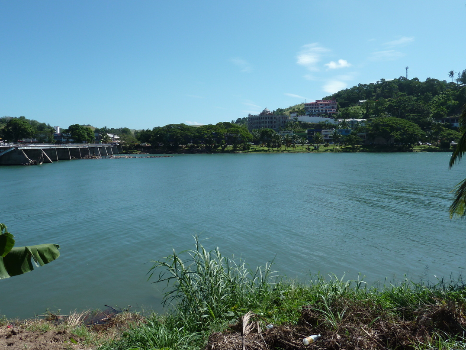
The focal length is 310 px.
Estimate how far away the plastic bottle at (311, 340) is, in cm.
382.5
